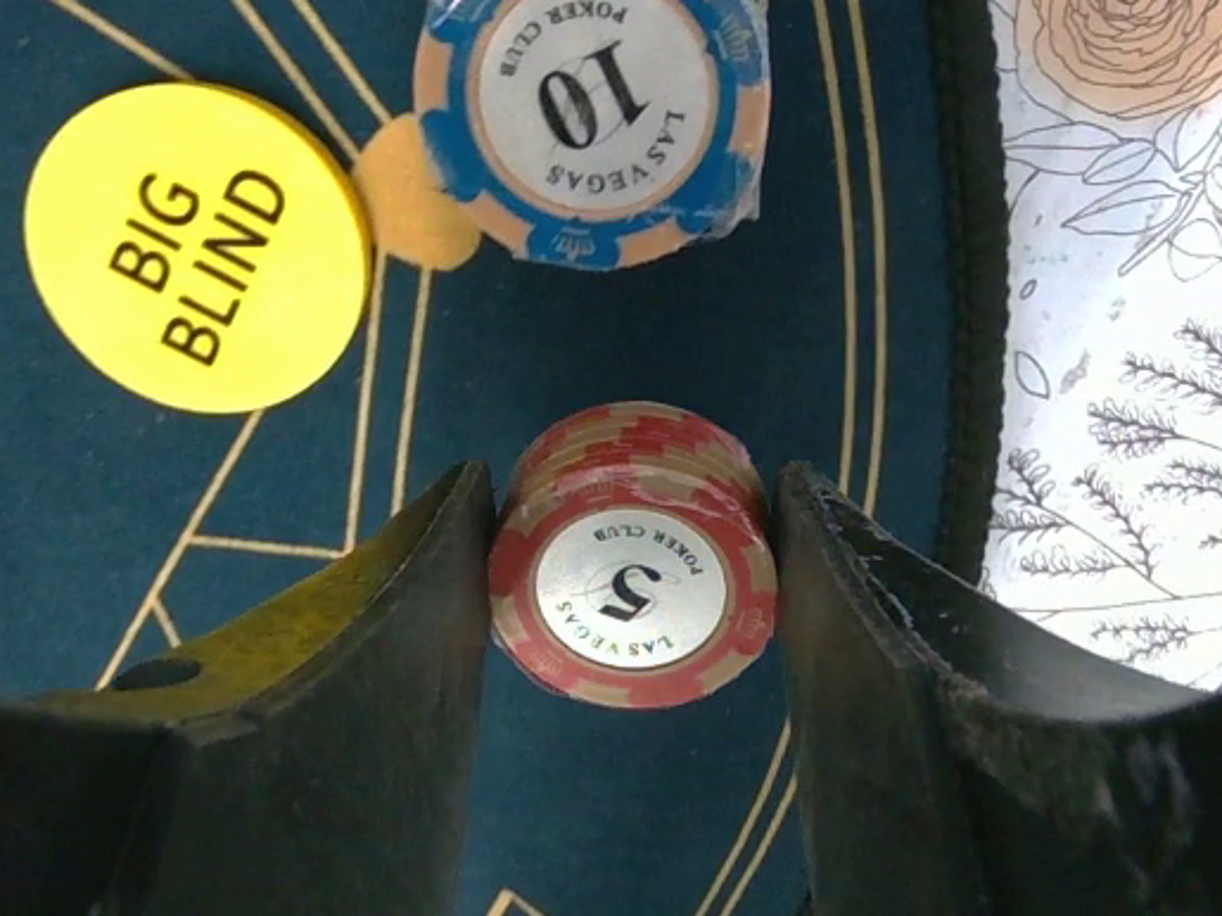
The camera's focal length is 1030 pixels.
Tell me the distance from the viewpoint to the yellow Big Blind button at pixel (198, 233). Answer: Approx. 15 cm.
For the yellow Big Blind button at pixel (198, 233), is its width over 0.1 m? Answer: No.
